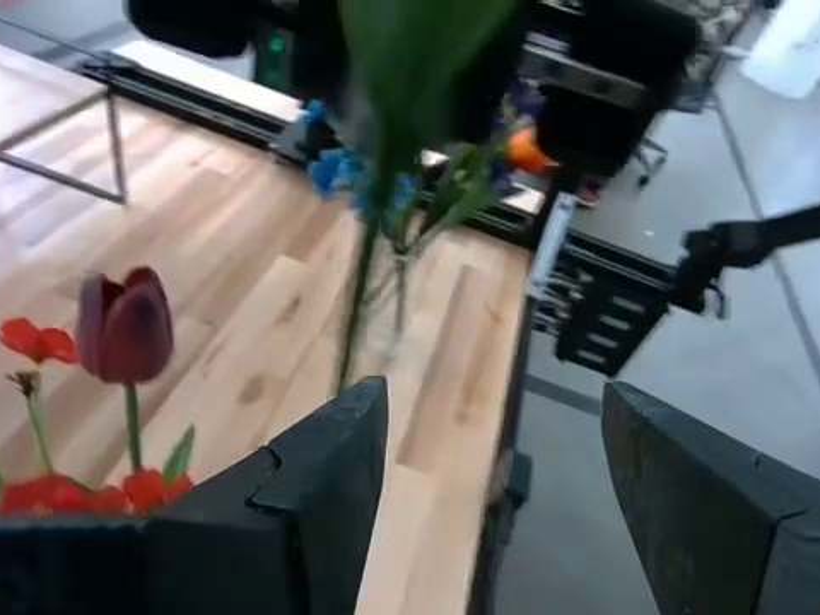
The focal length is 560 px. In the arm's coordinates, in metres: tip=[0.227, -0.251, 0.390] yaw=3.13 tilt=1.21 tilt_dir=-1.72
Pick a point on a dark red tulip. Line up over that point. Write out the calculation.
Dark red tulip: at (125, 318)
Spot straight below the gripper: below the picture
Error right in the picture ≈ -0.108 m
Error up in the picture ≈ 0.084 m
Picture right, in the arm's axes = (cos(yaw), sin(yaw)) = (cos(3.13), sin(3.13)) = (-1.000, 0.012)
Picture up, in the arm's axes = (-sin(yaw), cos(yaw)) = (-0.012, -1.000)
Move = error right * picture right + error up * picture up = -0.108 * (-1.000, 0.012) + 0.084 * (-0.012, -1.000) = (0.107, -0.085) m
Target = tip + move = (0.227, -0.251) + (0.107, -0.085) = (0.334, -0.336) m
Length of the move = sqrt(0.107^2 + (-0.085)^2) = 0.137 m
Already lined up (within 0.02 m)? 0.137 >= 0.02, so no
